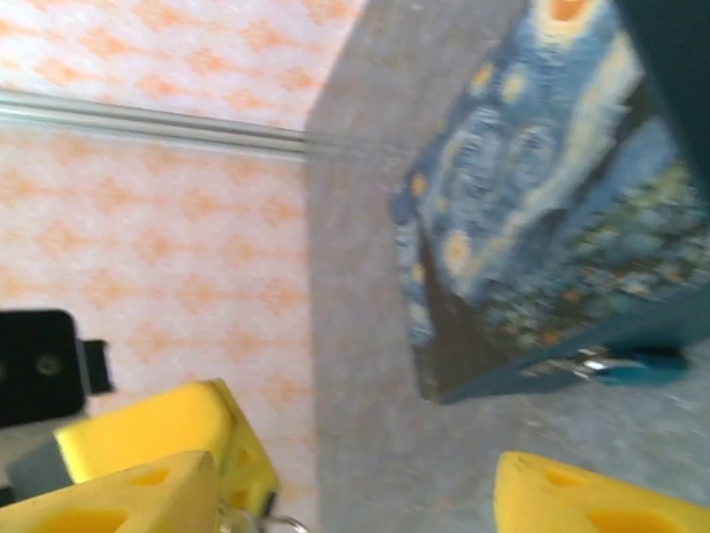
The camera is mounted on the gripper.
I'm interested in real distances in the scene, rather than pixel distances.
<question>I'd like to know the distance between the point at (352, 322) and the point at (137, 432).</question>
<answer>467 mm</answer>
<question>I'd like to know the distance between the padlock seen at (643, 362) and the silvery hasp seen at (592, 362).</question>
<answer>20 mm</answer>
<question>I'd like to know the distance between the point at (507, 181) and the point at (211, 253).</question>
<answer>645 mm</answer>
<question>I'd like to know the distance between the point at (227, 140) and the point at (667, 105).</question>
<answer>762 mm</answer>
<question>Tell me the distance between the camera and the padlock seen at (643, 362).</question>
<answer>205 mm</answer>
<question>Check whether the distance from the camera to the point at (515, 296) is below 100 mm. Return a boolean.</question>
<answer>False</answer>
<question>What distance separates the silvery hasp seen at (592, 362) from the camera?</question>
<answer>205 mm</answer>
<question>How far back from the lens is the point at (507, 181)?</question>
<answer>211 mm</answer>
